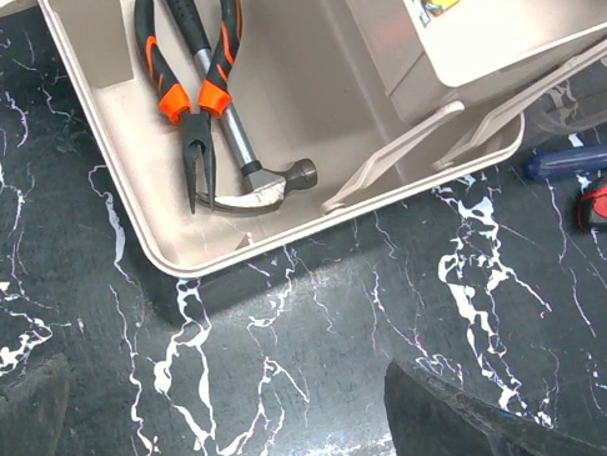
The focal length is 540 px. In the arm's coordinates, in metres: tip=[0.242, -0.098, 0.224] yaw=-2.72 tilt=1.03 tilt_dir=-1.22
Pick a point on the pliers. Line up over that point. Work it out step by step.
Pliers: at (214, 99)
Going straight down, the gripper lands at: (187, 379)
Error right in the picture ≈ 0.012 m
Error up in the picture ≈ 0.178 m
Picture right, in the arm's axes = (cos(yaw), sin(yaw)) = (cos(-2.72), sin(-2.72)) = (-0.912, -0.409)
Picture up, in the arm's axes = (-sin(yaw), cos(yaw)) = (0.409, -0.912)
Move = error right · picture right + error up · picture up = 0.012 · (-0.912, -0.409) + 0.178 · (0.409, -0.912) = (0.062, -0.167) m
Target = tip + move = (0.242, -0.098) + (0.062, -0.167) = (0.304, -0.265) m
Length of the move = √(0.062² + (-0.167)²) = 0.178 m
Lined up before the move (within 0.02 m)? 0.178 ≥ 0.02, so no
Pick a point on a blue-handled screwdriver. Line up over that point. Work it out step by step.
Blue-handled screwdriver: at (552, 165)
Going straight down, the gripper lands at: (187, 379)
Error right in the picture ≈ 0.262 m
Error up in the picture ≈ 0.156 m
Picture right, in the arm's axes = (cos(yaw), sin(yaw)) = (cos(-2.72), sin(-2.72)) = (-0.912, -0.409)
Picture up, in the arm's axes = (-sin(yaw), cos(yaw)) = (0.409, -0.912)
Move = error right · picture right + error up · picture up = 0.262 · (-0.912, -0.409) + 0.156 · (0.409, -0.912) = (-0.175, -0.249) m
Target = tip + move = (0.242, -0.098) + (-0.175, -0.249) = (0.067, -0.347) m
Length of the move = √((-0.175)² + (-0.249)²) = 0.304 m
Lined up before the move (within 0.02 m)? 0.304 ≥ 0.02, so no
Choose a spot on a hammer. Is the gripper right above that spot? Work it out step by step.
Hammer: at (270, 184)
Going straight down, the gripper lands at: (187, 379)
Error right in the picture ≈ 0.051 m
Error up in the picture ≈ 0.128 m
Picture right, in the arm's axes = (cos(yaw), sin(yaw)) = (cos(-2.72), sin(-2.72)) = (-0.912, -0.409)
Picture up, in the arm's axes = (-sin(yaw), cos(yaw)) = (0.409, -0.912)
Move = error right · picture right + error up · picture up = 0.051 · (-0.912, -0.409) + 0.128 · (0.409, -0.912) = (0.006, -0.138) m
Target = tip + move = (0.242, -0.098) + (0.006, -0.138) = (0.248, -0.236) m
Length of the move = √(0.006² + (-0.138)²) = 0.138 m
Lined up (within 0.02 m)? 0.138 ≥ 0.02, so no
